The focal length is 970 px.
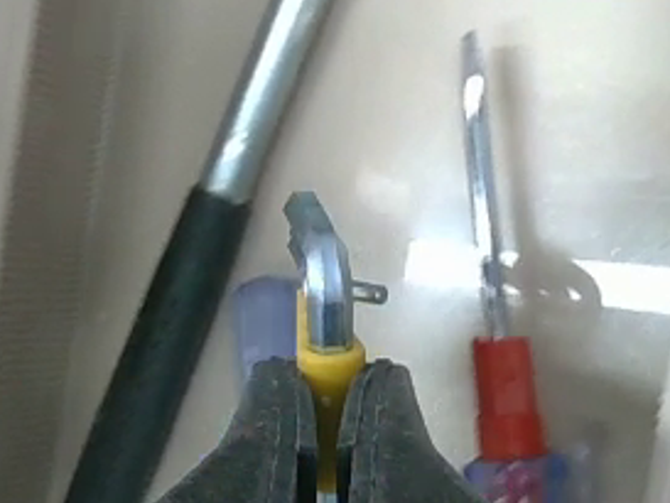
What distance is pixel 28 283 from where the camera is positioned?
0.223m

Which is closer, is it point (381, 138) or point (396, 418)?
point (396, 418)

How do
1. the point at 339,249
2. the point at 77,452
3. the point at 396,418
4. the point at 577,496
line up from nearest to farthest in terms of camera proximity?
the point at 396,418 → the point at 339,249 → the point at 577,496 → the point at 77,452

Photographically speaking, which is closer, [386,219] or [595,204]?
[595,204]

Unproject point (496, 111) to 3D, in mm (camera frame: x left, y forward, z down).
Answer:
(-33, 194, -28)

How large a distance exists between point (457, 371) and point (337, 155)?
5.3 cm

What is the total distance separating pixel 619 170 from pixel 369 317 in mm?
60

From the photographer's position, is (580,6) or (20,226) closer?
(580,6)

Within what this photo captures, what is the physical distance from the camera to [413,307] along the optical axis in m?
0.200

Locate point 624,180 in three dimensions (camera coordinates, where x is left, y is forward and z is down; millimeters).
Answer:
(-55, 181, -13)

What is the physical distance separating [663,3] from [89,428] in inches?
6.28

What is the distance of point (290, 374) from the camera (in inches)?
5.33

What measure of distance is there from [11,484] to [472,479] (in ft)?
0.356

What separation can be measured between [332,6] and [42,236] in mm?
85

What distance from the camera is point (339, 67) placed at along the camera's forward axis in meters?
0.210

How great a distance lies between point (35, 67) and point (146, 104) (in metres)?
0.027

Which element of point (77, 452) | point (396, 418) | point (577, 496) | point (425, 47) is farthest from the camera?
point (77, 452)

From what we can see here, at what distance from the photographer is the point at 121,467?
0.223 metres

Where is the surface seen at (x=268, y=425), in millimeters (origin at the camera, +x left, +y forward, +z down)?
(8, 114, 20)

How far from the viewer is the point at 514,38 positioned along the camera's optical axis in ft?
0.636

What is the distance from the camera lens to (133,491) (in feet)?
0.725

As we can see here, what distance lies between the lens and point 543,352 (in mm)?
186

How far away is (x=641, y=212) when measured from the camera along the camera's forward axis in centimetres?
17.9
